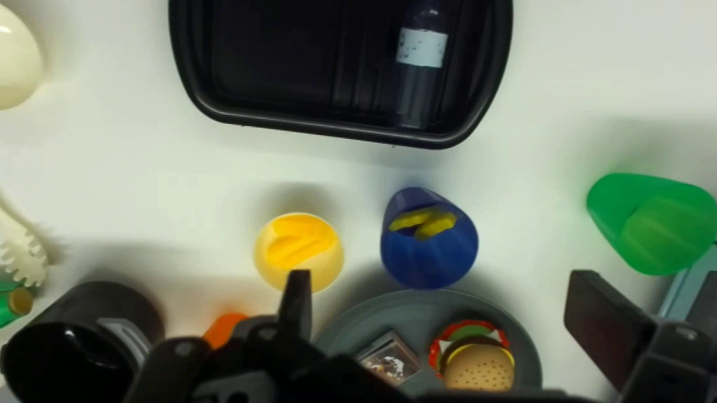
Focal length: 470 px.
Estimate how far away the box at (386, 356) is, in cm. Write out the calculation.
Real size ≈ 5.2 cm
Edges: (373, 341), (405, 379)
Size in the image = sqrt((405 - 373)^2 + (379 - 341)^2) = 50 px
Distance from the camera = focal length * real size / size in the image = 470 * 5.2 / 50 = 48.9 cm
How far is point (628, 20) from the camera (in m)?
0.380
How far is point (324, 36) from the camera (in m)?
0.382
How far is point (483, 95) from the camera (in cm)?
37.3
